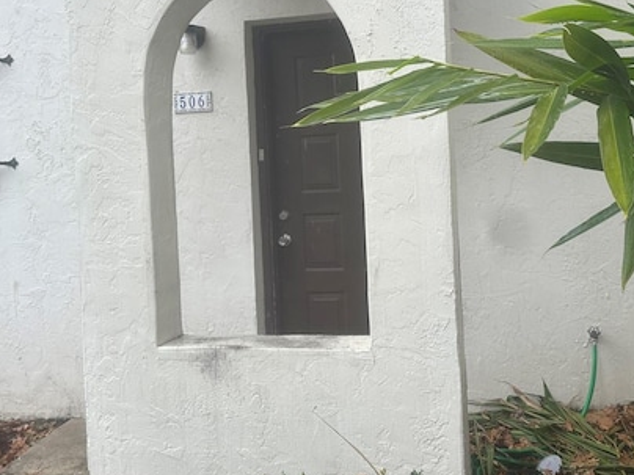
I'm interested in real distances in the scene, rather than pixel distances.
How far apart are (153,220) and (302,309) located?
2.14 m

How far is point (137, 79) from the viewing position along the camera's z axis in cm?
336

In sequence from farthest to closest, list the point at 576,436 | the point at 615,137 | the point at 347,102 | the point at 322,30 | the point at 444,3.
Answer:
1. the point at 322,30
2. the point at 576,436
3. the point at 444,3
4. the point at 347,102
5. the point at 615,137

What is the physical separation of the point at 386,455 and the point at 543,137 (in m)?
2.06

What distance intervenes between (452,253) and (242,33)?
2.64m

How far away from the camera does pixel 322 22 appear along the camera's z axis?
5.10m

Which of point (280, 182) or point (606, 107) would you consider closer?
point (606, 107)

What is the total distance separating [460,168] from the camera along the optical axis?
4.63 metres

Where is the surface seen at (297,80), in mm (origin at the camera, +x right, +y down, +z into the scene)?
(-130, -1048, 5228)

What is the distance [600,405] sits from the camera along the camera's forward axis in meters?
4.54

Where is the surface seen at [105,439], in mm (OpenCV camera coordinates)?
(-910, 871, 3535)

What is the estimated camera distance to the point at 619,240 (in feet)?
14.5

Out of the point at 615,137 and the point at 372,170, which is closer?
the point at 615,137

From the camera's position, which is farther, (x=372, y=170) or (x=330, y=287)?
(x=330, y=287)

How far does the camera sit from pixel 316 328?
5376 mm

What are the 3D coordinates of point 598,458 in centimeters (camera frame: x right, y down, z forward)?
(130, 101, 366)

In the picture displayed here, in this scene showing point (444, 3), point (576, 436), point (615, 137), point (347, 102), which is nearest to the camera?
point (615, 137)

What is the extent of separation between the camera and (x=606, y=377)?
4528 millimetres

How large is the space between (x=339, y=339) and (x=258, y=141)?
223 cm

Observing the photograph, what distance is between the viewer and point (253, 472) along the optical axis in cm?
334

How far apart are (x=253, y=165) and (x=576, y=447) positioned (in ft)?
8.42

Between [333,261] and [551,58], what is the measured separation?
12.7 ft

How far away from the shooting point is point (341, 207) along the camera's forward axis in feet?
17.2
